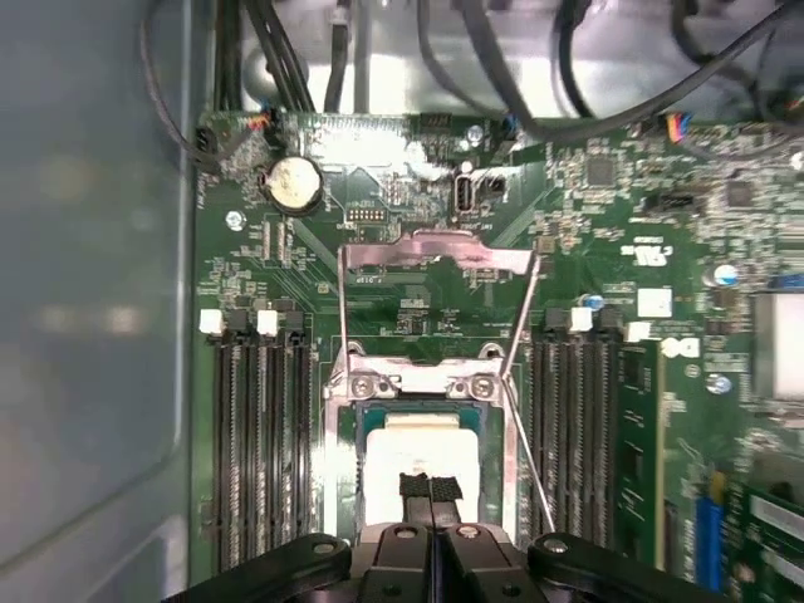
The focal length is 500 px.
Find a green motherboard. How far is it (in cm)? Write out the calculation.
Pixel: (657, 241)
Edge pixels: (194, 347), (753, 351)
Size in pixels = √((753 - 194)² + (351 - 347)²) = 559 px
True size ≈ 22.8 cm
Depth = focal length × true size / size in pixels = 500 × 22.8 / 559 = 20.4 cm
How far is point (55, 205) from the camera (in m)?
0.120
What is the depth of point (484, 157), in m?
0.203
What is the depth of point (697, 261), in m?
0.204
